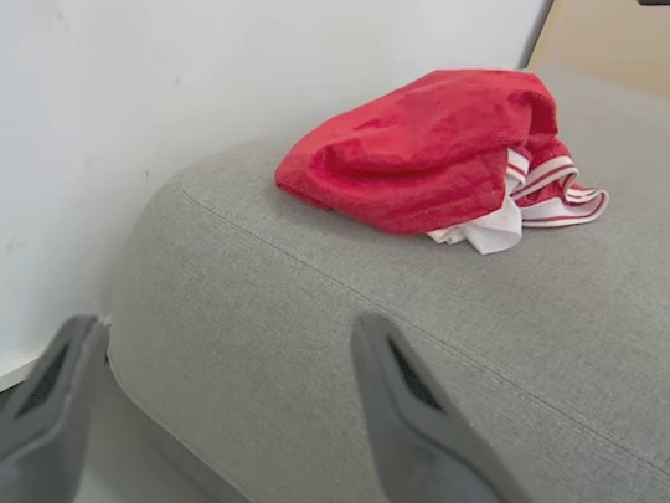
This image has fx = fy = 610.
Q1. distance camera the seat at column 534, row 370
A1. 40.8 cm

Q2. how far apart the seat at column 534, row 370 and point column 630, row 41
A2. 139.5 cm

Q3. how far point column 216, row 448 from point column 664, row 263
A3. 39.4 cm

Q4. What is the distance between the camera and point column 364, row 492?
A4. 43.8 cm

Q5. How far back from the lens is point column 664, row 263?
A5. 52.8 cm

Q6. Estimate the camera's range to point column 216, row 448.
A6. 51.6 cm

